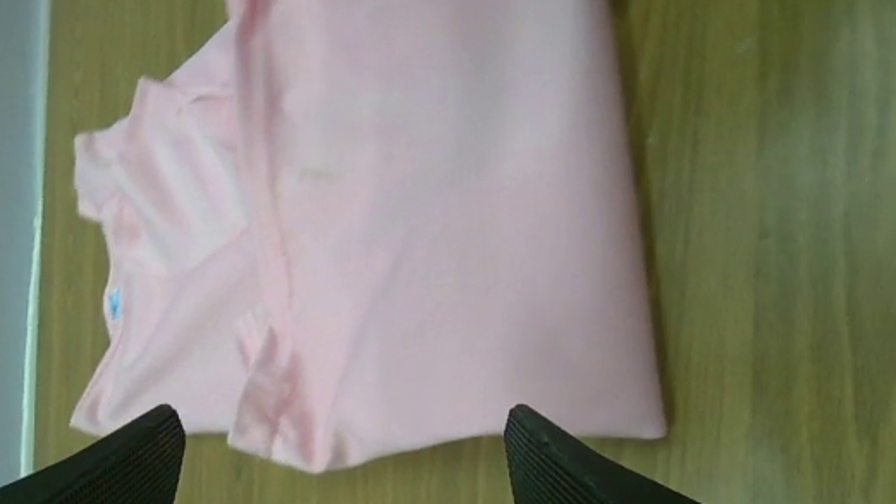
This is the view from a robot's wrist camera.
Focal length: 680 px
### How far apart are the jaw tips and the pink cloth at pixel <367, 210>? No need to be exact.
It measures 16 cm.

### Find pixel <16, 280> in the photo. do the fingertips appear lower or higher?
The fingertips are lower in the photo.

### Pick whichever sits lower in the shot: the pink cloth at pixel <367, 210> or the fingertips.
The fingertips are lower in the shot.

